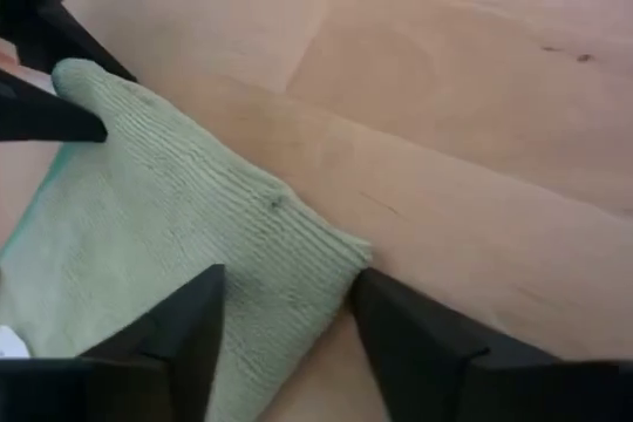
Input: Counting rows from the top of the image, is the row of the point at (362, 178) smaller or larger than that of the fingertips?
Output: The row number is smaller for the point at (362, 178).
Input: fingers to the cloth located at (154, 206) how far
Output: That's about 2.9 inches.
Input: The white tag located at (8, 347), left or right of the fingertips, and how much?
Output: 5.6 inches left, roughly.
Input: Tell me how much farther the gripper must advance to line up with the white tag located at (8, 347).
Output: Approximately 2.6 inches.
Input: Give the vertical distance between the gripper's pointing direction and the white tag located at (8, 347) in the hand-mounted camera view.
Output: Moving 3.2 inches down aligns it.
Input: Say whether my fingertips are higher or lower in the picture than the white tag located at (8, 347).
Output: In the picture, the fingertips appear higher than the white tag located at (8, 347).
